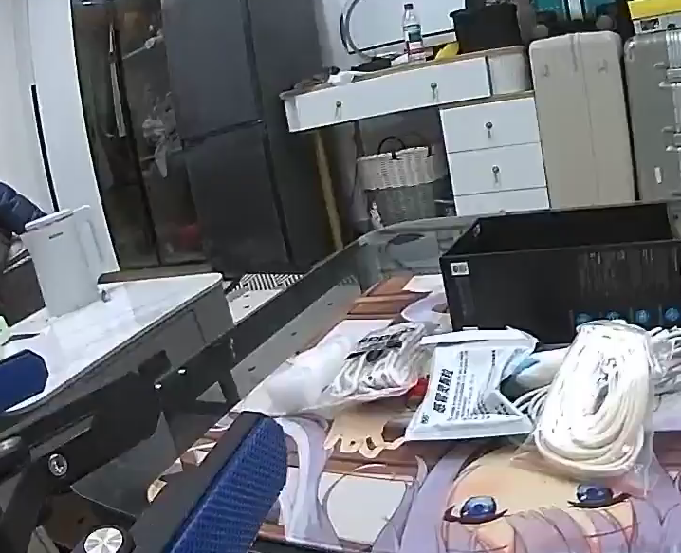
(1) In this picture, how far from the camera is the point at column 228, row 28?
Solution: Approximately 221.1 centimeters.
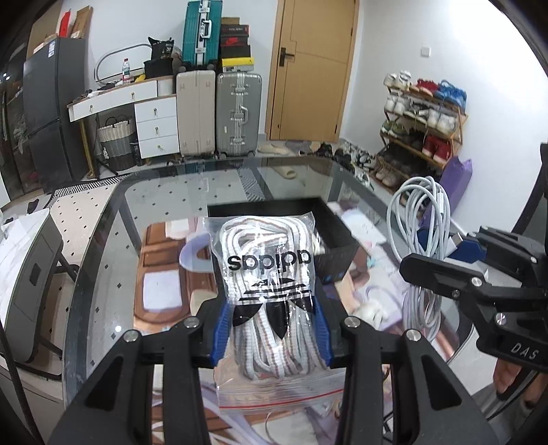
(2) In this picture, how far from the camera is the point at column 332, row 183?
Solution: Approximately 56.6 centimeters.
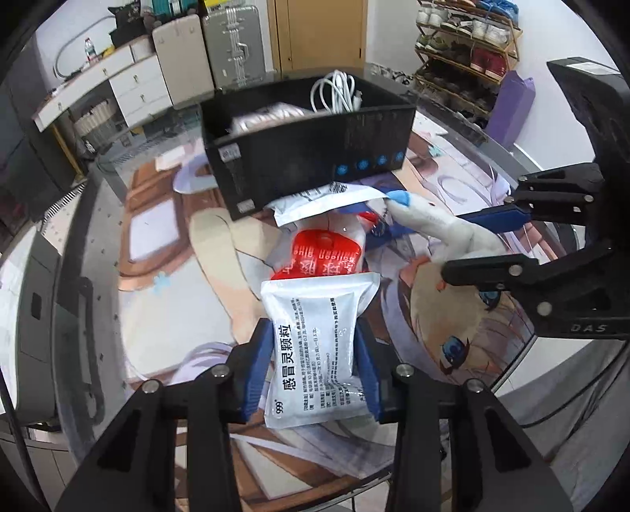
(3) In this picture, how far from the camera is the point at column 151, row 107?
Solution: Approximately 105.5 centimeters.
